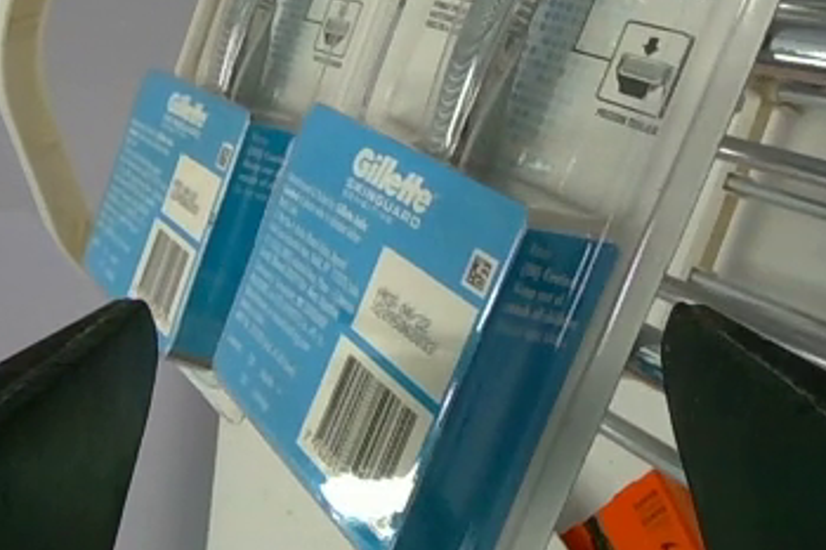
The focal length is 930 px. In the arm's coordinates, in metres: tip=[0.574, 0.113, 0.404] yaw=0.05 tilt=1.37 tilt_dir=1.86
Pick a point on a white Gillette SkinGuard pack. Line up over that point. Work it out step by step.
White Gillette SkinGuard pack: pixel (459, 260)
Spot straight below the gripper: (483, 325)
Error right in the picture ≈ -0.004 m
Error up in the picture ≈ 0.013 m
Picture right, in the arm's axes = (cos(yaw), sin(yaw)) = (cos(0.05), sin(0.05)) = (0.999, 0.050)
Picture up, in the arm's axes = (-sin(yaw), cos(yaw)) = (-0.050, 0.999)
Move = error right · picture right + error up · picture up = -0.004 · (0.999, 0.050) + 0.013 · (-0.050, 0.999) = (-0.005, 0.013) m
Target = tip + move = (0.574, 0.113) + (-0.005, 0.013) = (0.569, 0.126) m
Distance to move = √((-0.005)² + 0.013²) = 0.014 m
Already lined up (within 0.02 m)? 0.014 < 0.02, so yes
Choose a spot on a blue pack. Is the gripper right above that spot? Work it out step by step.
Blue pack: pixel (407, 322)
Spot straight below the gripper: (483, 325)
Error right in the picture ≈ -0.019 m
Error up in the picture ≈ 0.005 m
Picture right, in the arm's axes = (cos(yaw), sin(yaw)) = (cos(0.05), sin(0.05)) = (0.999, 0.050)
Picture up, in the arm's axes = (-sin(yaw), cos(yaw)) = (-0.050, 0.999)
Move = error right · picture right + error up · picture up = -0.019 · (0.999, 0.050) + 0.005 · (-0.050, 0.999) = (-0.019, 0.004) m
Target = tip + move = (0.574, 0.113) + (-0.019, 0.004) = (0.555, 0.117) m
Distance to move = √((-0.019)² + 0.004²) = 0.019 m
Lined up (within 0.02 m)? 0.019 < 0.02, so yes
